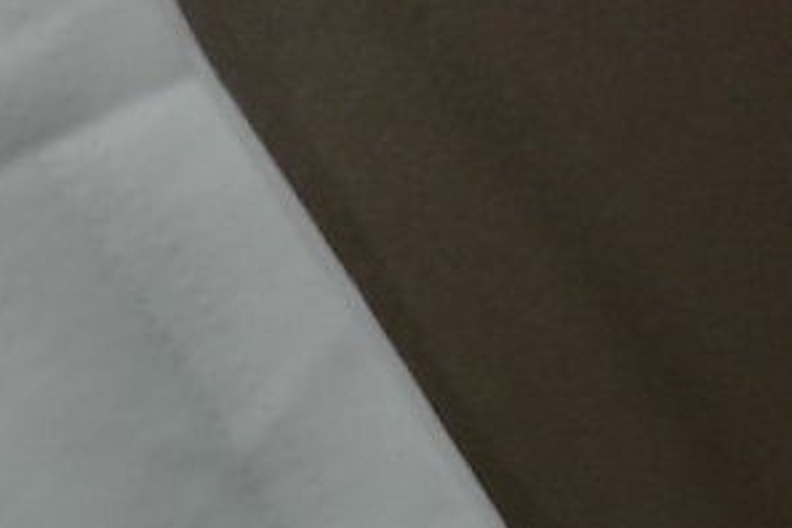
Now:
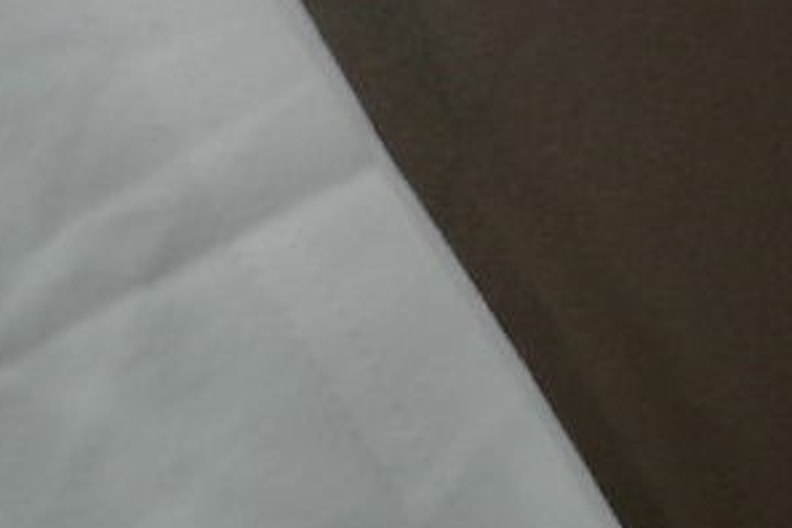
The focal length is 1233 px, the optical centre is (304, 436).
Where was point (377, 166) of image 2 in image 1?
[196, 75]
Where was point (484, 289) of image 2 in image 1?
[311, 202]
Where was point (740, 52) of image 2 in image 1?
out of view
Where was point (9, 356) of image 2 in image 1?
out of view
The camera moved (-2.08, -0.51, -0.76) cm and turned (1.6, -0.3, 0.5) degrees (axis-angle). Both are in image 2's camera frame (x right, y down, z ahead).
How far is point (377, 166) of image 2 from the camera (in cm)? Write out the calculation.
Match in image 1: (196, 75)
Lens distortion: small
With the camera's turn undone = (196, 75) rotated by (-1.6, 0.3, -0.5) degrees = (200, 113)
Disparity in x = 200 - 377 = -177 px
Pixels from centre = 200 - 304 = -104 px
Depth = (focal length * move right - pixels from centre * move ahead) / disparity = (1233 * (-2.08) - (-104) * (-0.76)) / (-177) = (-2564.64 - 79.04) / (-177) = -2643.68 / (-177) = 14.9 cm
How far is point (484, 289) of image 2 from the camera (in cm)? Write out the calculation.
Match in image 1: (311, 202)
Lens distortion: small
With the camera's turn undone = (311, 202) rotated by (-1.6, 0.3, -0.5) degrees = (316, 237)
Disparity in x = 316 - 484 = -168 px
Pixels from centre = 316 - 304 = 12 px
Depth = (focal length * move right - pixels from centre * move ahead) / disparity = (1233 * (-2.08) - 12 * (-0.76)) / (-168) = (-2564.64 - (-9.12)) / (-168) = -2555.52 / (-168) = 15.2 cm
